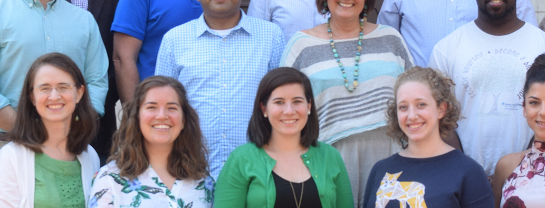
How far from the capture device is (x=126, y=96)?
400 cm

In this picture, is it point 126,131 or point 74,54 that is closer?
point 126,131

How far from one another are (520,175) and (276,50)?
4.37 ft

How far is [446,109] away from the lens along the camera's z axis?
10.2 feet

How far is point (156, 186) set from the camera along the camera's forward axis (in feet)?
9.92

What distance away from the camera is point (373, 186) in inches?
121

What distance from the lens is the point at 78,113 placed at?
3.23 meters

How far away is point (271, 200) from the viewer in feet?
9.86

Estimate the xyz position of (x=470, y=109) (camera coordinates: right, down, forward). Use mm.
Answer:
(902, 26, 3359)

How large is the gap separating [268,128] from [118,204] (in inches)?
27.1

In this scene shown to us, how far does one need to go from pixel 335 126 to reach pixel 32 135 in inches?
50.3

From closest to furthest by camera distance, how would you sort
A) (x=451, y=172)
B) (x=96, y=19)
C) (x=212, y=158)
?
(x=451, y=172)
(x=212, y=158)
(x=96, y=19)

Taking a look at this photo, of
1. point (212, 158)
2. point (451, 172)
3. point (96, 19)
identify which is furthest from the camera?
point (96, 19)

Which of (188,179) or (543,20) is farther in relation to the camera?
(543,20)

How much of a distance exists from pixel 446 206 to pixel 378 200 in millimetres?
279

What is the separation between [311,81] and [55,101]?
3.61ft

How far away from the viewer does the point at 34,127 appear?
3.13 meters

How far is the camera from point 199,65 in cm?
355

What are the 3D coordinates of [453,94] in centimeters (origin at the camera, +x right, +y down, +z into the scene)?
(79, -4, 323)

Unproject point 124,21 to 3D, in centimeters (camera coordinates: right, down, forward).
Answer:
(-79, -44, 407)

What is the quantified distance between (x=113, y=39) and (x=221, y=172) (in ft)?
4.66

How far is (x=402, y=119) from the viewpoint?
3.04 m

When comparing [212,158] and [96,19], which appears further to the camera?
[96,19]
